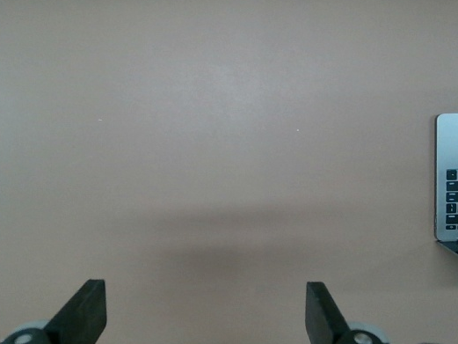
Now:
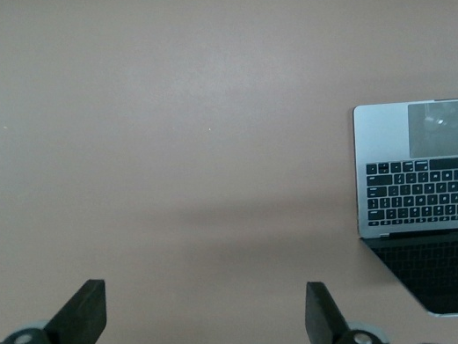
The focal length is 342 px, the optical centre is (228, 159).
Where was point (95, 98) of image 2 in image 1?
[189, 96]
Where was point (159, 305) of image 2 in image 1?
[238, 298]
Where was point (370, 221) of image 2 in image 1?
[448, 224]
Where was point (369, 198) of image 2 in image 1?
[448, 202]
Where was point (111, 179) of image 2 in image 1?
[199, 174]
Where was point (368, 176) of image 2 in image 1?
[448, 181]
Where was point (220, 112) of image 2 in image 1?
[308, 114]
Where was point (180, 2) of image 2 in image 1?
[276, 7]
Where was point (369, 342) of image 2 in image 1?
on the gripper
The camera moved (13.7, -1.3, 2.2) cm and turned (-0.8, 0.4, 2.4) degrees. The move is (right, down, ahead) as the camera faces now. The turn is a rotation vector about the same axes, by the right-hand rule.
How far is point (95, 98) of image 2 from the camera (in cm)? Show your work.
Match in image 1: (189, 96)
Lens distortion: small
Corrected for the turn = (189, 96) rotated by (0.8, -0.4, -2.4) degrees = (184, 93)
Parallax in x = 184 - 95 = 89 px
Pixels from centre = 184 - 228 = -44 px
Depth = (focal length * move right - pixels from centre * move ahead) / parallax = (342 * 13.7 - (-44) * 2.2) / 89 = (4685.4 - (-96.8)) / 89 = 4782.2 / 89 = 53.7 cm
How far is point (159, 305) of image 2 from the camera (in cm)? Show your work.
Match in image 1: (238, 298)
Lens distortion: small
Corrected for the turn = (238, 298) rotated by (0.8, -0.4, -2.4) degrees = (241, 292)
Parallax in x = 241 - 159 = 82 px
Pixels from centre = 241 - 228 = 13 px
Depth = (focal length * move right - pixels from centre * move ahead) / parallax = (342 * 13.7 - 13 * 2.2) / 82 = (4685.4 - 28.6) / 82 = 4656.8 / 82 = 56.8 cm
